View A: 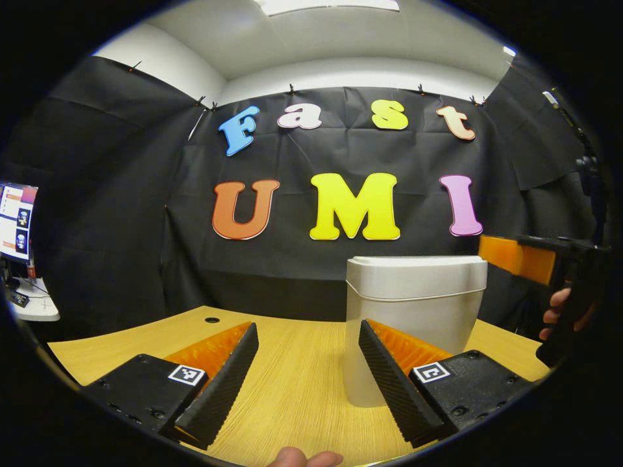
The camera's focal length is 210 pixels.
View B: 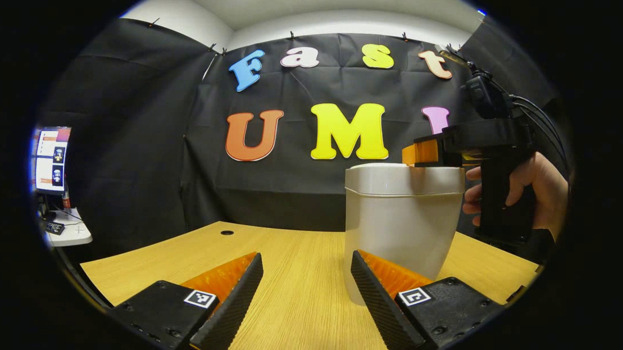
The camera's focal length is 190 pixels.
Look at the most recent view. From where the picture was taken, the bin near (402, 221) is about 21.2 cm away.
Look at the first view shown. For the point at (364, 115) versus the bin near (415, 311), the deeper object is the point at (364, 115).
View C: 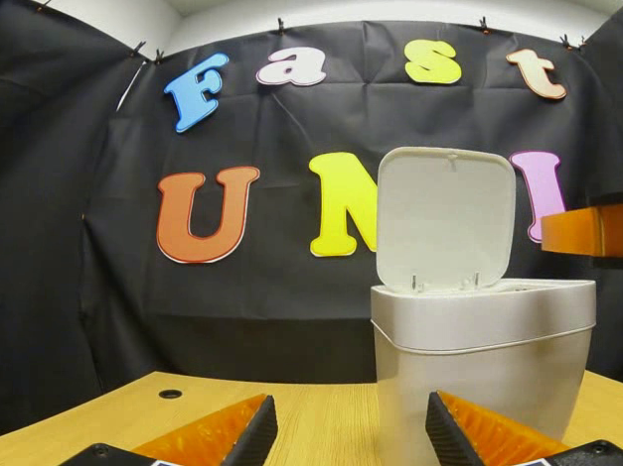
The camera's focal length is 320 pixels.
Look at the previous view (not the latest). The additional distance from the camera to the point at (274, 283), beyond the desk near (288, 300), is 5.8 cm.
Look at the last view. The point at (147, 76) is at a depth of 92.5 cm.
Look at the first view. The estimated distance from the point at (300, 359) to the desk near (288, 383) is 10.2 cm.
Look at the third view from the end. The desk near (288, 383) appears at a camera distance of 28.9 cm.
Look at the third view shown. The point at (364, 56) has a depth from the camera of 86.0 cm.
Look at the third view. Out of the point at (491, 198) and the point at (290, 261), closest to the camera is the point at (491, 198).
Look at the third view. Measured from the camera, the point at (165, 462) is 6.6 cm away.
